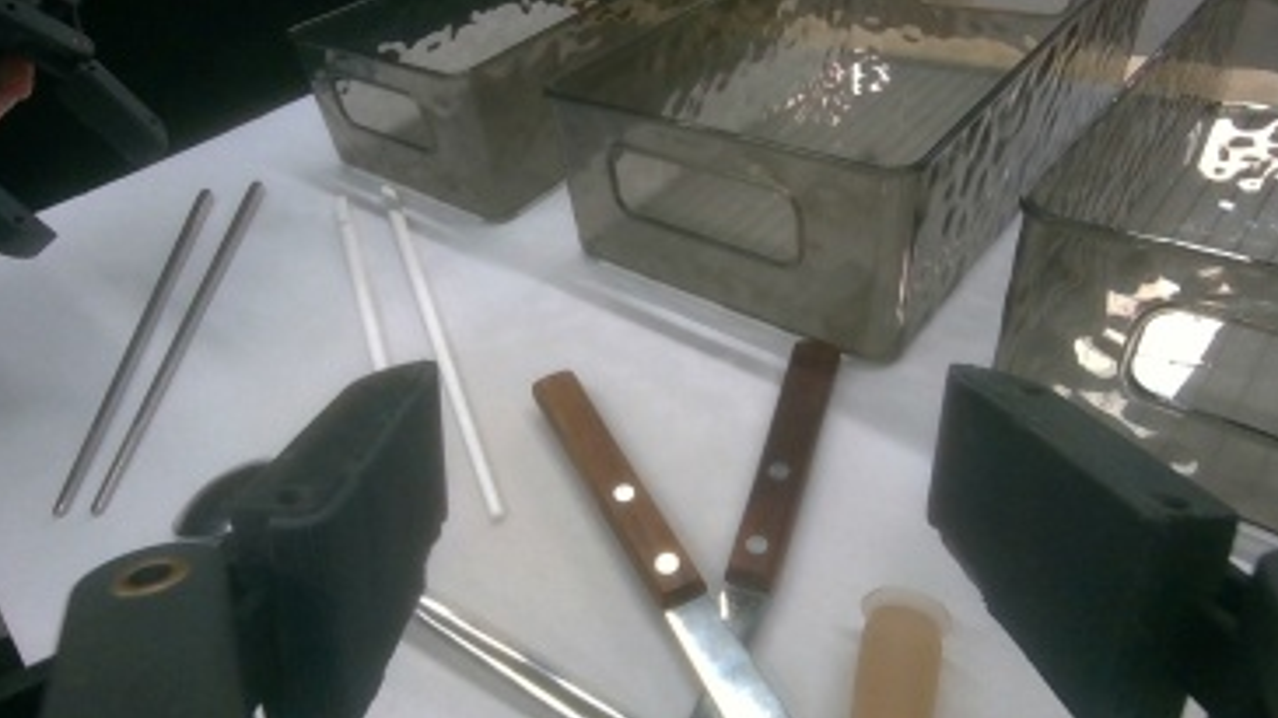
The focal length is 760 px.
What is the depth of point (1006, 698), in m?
0.176
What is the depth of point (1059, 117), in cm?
30.9
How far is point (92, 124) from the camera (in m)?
0.315
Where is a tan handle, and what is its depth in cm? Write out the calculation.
Position in the image: (898, 681)
Edges: (851, 680), (938, 689)
Span in pixels = √((938 - 851)² + (689 - 680)²) = 87 px
True span ≈ 1.9 cm
Depth = focal length · true span / span in pixels = 760 · 1.9 / 87 = 16.6 cm
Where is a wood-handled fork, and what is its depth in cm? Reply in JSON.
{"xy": [779, 464], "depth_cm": 22.6}
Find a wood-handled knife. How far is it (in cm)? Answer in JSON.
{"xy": [614, 492], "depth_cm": 22.5}
